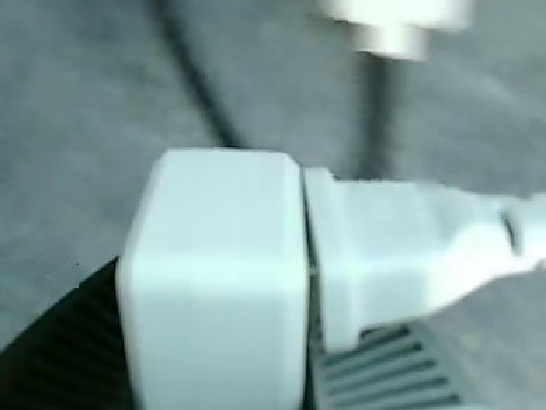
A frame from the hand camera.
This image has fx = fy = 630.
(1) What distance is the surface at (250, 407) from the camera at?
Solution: 3.5 inches
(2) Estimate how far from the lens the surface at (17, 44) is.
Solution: 8.4 inches
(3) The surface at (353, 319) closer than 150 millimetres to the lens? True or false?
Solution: True
